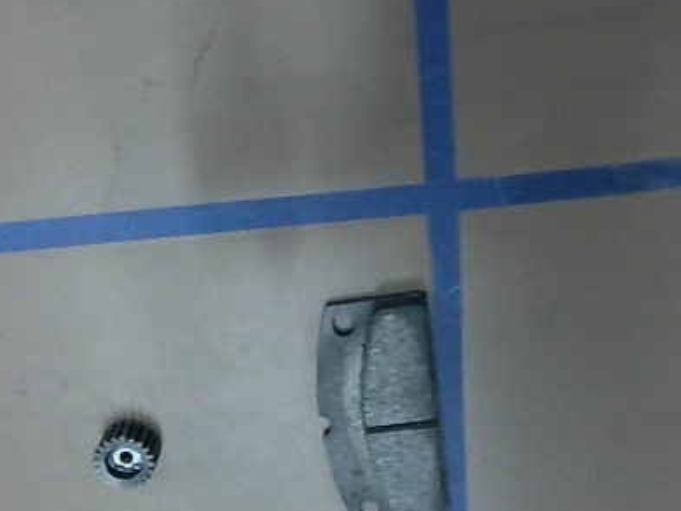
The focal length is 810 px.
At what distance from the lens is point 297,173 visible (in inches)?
10.12

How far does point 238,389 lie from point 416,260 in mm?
77

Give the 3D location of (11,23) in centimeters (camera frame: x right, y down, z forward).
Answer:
(-9.8, -6.9, 24.2)

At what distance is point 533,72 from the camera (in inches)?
9.78

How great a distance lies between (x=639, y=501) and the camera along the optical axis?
29.6 cm

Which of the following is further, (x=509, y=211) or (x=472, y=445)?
(x=472, y=445)

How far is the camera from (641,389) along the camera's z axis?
28.2 centimetres

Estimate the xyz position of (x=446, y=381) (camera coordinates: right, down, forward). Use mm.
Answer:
(36, 43, 279)

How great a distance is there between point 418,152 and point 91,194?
10.5cm

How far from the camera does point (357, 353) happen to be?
0.886 ft

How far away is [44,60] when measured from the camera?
0.245 meters

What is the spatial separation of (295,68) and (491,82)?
0.060 metres

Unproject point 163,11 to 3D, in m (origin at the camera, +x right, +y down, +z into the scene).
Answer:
(-0.053, -0.073, 0.241)

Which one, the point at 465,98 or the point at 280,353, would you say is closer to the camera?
the point at 465,98

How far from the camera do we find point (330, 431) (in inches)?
11.09

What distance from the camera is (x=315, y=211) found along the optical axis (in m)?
0.261

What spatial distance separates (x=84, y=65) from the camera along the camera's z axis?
0.246m

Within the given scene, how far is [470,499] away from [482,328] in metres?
0.068

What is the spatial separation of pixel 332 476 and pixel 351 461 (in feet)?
0.033

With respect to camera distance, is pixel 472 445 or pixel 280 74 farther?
pixel 472 445

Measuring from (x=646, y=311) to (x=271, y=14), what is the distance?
156mm
